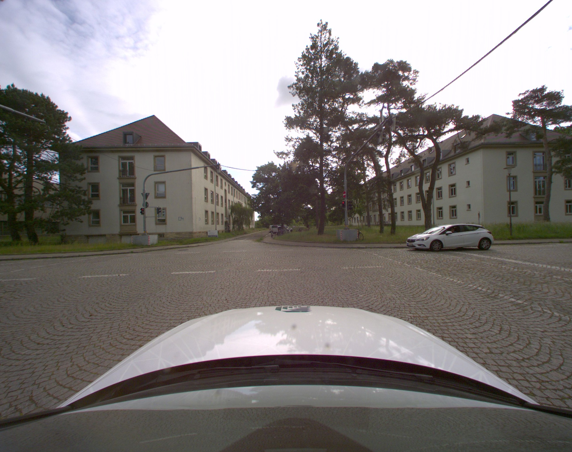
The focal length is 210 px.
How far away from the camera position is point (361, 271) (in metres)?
7.06

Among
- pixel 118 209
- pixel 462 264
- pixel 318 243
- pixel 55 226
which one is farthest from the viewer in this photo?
pixel 118 209

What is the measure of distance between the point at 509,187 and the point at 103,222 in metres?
55.1

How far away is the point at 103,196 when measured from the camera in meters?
27.7

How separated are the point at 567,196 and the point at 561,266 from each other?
38581mm

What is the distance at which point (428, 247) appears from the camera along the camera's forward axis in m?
11.5

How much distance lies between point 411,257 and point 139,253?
16144mm

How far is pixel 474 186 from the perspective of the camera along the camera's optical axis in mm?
31304

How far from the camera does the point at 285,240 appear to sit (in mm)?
21383

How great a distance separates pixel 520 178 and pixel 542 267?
112 ft

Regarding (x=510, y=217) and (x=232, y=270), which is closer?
(x=232, y=270)

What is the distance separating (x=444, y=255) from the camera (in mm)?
9529

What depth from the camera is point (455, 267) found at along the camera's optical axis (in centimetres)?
731

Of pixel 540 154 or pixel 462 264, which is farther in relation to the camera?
pixel 540 154

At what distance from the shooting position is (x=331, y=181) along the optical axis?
68.8ft

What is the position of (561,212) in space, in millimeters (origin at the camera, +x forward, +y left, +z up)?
(30194, -38232, 1657)

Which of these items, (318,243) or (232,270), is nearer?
(232,270)

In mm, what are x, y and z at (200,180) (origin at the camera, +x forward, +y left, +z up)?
(31149, 13079, 6285)

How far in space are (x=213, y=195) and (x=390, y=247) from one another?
102 ft

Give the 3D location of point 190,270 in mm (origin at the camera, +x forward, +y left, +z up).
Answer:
(7784, 3630, -1626)

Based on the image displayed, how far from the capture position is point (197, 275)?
273 inches

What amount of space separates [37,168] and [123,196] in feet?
27.4

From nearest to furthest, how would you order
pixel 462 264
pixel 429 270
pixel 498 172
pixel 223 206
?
pixel 429 270 < pixel 462 264 < pixel 498 172 < pixel 223 206
